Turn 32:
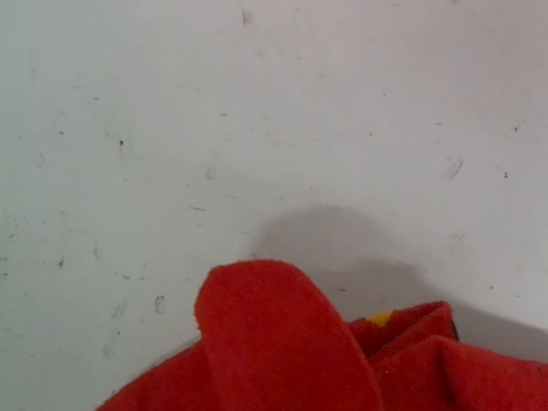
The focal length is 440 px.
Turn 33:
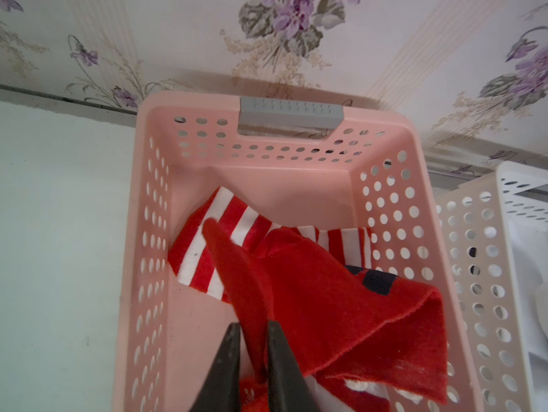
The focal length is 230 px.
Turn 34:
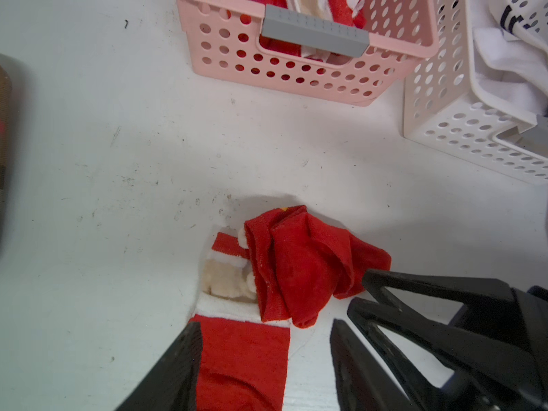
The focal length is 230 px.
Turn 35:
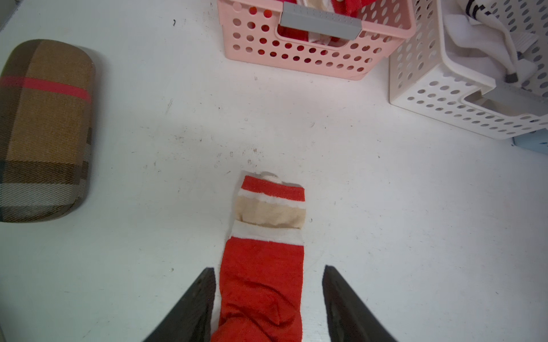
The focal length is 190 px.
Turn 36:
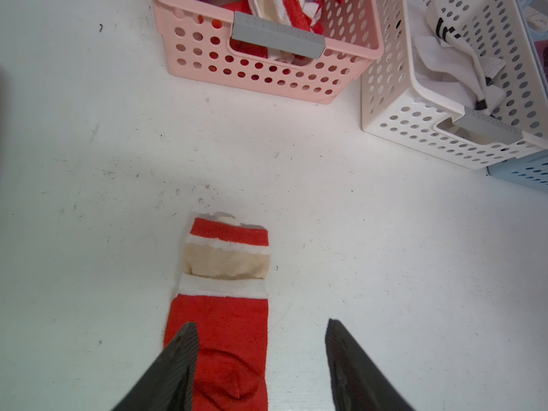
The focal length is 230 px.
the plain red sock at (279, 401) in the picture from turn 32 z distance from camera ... 10.2 cm.
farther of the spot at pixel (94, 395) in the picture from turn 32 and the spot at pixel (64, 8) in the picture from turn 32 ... The spot at pixel (64, 8) in the picture from turn 32.
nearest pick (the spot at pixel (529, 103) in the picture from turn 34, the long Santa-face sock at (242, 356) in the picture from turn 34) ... The long Santa-face sock at (242, 356) in the picture from turn 34.
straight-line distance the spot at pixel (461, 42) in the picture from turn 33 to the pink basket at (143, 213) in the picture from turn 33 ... 24.6 cm.
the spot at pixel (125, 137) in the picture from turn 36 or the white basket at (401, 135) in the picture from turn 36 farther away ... The white basket at (401, 135) in the picture from turn 36.
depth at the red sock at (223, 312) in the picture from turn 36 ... 19.0 cm.
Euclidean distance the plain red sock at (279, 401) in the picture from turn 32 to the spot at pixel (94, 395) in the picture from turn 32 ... 7.6 cm.
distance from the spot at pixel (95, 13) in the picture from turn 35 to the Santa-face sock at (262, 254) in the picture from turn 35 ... 33.0 cm.
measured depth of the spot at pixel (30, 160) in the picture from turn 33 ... 18.5 cm.
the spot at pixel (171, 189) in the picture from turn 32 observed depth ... 16.4 cm.
